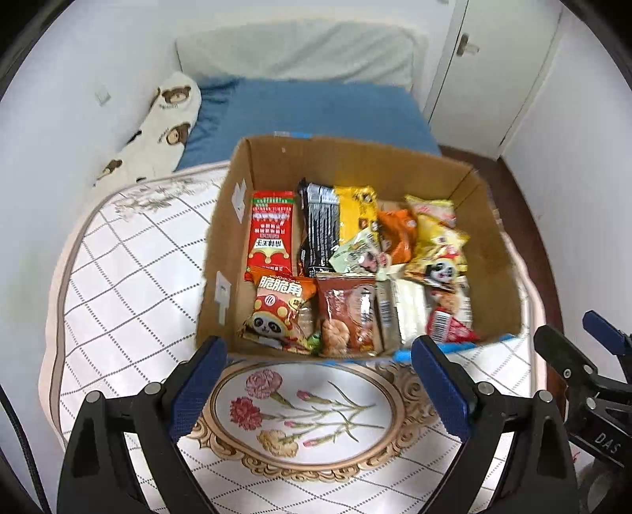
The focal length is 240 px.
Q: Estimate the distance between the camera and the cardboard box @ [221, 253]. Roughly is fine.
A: 230 mm
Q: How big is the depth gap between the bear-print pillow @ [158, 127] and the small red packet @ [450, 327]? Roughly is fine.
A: 604 mm
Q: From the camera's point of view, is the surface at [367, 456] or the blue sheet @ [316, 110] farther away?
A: the blue sheet @ [316, 110]
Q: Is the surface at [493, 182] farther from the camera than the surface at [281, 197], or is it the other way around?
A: the surface at [493, 182]
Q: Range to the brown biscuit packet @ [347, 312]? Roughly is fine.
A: 247 mm
